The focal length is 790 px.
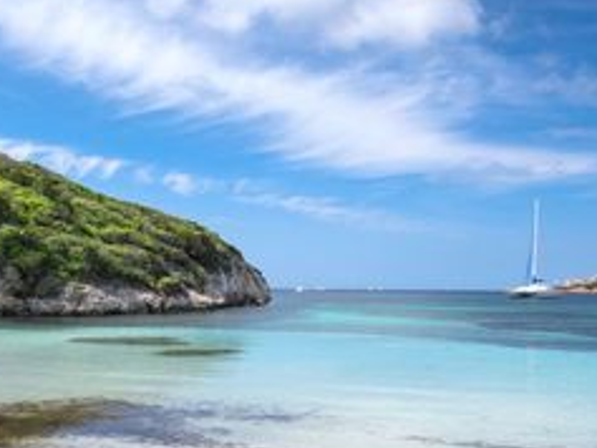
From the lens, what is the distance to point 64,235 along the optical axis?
7034 centimetres

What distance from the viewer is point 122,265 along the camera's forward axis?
7348 cm

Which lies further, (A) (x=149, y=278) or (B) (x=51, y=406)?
(A) (x=149, y=278)

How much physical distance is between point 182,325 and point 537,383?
32765 millimetres

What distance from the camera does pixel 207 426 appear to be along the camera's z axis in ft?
56.1

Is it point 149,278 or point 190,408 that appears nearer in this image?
point 190,408

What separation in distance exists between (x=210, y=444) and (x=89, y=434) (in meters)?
2.49

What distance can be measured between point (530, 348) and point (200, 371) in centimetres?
2141

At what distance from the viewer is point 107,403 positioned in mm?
19424

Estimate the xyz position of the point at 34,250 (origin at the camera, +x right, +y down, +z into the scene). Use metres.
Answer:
(-22.56, 2.31, 64.67)

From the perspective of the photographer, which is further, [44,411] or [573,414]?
[573,414]

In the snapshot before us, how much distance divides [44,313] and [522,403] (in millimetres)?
48767

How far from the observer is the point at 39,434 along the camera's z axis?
15122 mm

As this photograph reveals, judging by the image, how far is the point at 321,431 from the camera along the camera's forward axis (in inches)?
672

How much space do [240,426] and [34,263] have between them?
50.8 m

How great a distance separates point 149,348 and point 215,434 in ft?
69.2

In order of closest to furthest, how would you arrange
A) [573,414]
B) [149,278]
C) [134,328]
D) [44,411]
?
[44,411], [573,414], [134,328], [149,278]

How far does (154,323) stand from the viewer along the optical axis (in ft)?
193

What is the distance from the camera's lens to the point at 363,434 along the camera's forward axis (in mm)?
16919

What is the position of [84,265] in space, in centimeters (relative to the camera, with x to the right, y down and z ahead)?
(-1931, 380, 6895)

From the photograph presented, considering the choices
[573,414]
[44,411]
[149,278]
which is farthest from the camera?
[149,278]

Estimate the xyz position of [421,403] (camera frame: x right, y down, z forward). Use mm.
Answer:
(3087, 4750, 21645)

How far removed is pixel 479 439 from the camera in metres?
17.0
